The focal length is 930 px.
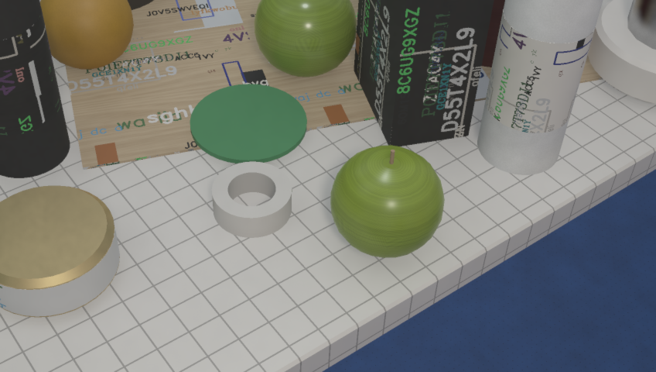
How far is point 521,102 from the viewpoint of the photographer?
0.622 meters

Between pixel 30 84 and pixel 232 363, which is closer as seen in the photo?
pixel 232 363

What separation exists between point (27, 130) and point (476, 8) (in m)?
0.308

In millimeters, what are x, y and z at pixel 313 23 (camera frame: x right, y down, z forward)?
(-11, -119, 681)

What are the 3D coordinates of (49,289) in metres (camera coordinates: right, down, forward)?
(-0.162, 0.060, 0.539)

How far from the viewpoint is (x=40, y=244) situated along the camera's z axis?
0.555m

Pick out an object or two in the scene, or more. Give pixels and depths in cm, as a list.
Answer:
- can (55, 250): 55.2 cm
- coaster (248, 123): 68.5 cm

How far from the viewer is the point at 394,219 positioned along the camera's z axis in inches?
22.02

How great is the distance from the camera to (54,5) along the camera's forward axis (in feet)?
2.248

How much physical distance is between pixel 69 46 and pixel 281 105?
0.163 meters

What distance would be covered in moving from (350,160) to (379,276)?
0.076 metres

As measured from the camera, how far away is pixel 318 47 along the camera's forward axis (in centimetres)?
68.7

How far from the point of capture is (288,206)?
0.615m

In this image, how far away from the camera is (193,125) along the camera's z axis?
681mm

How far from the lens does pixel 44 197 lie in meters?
0.583

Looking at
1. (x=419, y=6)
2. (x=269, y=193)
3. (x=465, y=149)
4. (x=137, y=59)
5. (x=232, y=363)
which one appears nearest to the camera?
(x=232, y=363)

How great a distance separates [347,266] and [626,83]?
284 mm

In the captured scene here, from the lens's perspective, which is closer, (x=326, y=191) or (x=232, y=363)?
(x=232, y=363)
